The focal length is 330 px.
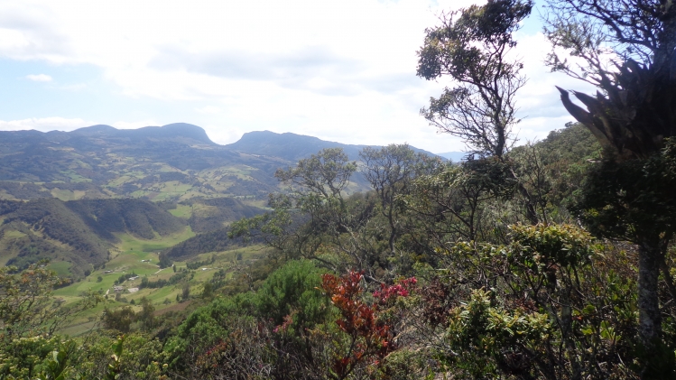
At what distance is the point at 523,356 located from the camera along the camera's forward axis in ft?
15.1

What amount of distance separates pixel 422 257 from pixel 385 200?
11897 mm

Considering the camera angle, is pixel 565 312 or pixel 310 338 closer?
pixel 565 312

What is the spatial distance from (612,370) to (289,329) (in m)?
6.44

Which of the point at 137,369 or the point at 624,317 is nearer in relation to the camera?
the point at 624,317

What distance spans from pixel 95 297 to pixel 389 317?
797 inches

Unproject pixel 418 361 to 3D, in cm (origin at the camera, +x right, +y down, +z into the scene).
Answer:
(150, 319, 609)

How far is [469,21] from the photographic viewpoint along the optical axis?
28.9 ft

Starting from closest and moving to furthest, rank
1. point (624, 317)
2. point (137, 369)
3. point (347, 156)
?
point (624, 317), point (137, 369), point (347, 156)

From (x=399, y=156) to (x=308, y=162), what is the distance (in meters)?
7.55

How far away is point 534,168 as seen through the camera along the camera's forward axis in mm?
9904

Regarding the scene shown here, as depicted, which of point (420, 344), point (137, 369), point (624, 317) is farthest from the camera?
point (137, 369)

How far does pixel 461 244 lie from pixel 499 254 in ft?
1.99

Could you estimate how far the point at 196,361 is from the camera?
33.7 ft

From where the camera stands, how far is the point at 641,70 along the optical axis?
4.60 meters

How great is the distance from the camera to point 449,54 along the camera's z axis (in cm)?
910

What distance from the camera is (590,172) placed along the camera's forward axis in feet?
14.6

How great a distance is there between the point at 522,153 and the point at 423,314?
6671 millimetres

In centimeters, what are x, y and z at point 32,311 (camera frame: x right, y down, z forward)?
(-1576, 628, 1751)

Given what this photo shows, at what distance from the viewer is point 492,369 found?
189 inches

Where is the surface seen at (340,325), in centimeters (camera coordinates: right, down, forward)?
(5, 225, 547)

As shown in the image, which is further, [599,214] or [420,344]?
[420,344]

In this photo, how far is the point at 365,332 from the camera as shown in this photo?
5.55 m
